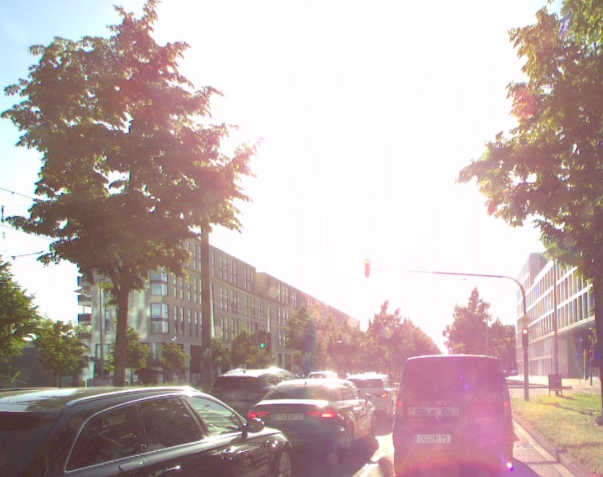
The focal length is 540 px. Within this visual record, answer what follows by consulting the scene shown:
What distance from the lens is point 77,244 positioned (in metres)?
15.1

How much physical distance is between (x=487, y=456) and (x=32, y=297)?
26.1 meters

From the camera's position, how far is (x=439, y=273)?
2323 centimetres

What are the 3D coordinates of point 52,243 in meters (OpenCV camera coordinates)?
(-5.41, 0.31, 14.90)

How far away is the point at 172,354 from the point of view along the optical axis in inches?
2517

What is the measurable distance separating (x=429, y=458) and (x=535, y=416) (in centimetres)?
848

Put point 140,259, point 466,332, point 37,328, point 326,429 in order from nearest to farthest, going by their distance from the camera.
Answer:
1. point 326,429
2. point 140,259
3. point 37,328
4. point 466,332

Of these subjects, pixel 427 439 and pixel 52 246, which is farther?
pixel 52 246

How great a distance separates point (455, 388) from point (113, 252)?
357 inches

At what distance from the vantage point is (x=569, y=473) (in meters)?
6.87

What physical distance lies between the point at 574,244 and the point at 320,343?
69.5 m

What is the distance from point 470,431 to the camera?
6.79 meters

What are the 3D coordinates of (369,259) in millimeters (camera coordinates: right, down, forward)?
(3024, 808, 23789)

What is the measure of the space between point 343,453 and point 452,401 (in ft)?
9.99

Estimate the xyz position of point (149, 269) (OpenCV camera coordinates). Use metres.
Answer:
(-3.97, 0.99, 17.20)

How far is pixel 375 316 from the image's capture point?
69.3 m

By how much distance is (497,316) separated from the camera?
65.3 m

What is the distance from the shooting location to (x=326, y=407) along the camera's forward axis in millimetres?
9013

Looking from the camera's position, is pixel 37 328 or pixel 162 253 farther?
pixel 37 328

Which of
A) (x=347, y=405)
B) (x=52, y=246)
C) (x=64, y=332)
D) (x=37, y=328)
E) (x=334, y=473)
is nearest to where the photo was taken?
(x=334, y=473)

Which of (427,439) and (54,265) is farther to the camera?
(54,265)

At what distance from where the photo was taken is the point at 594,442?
27.6 feet

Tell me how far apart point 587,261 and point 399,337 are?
5661cm
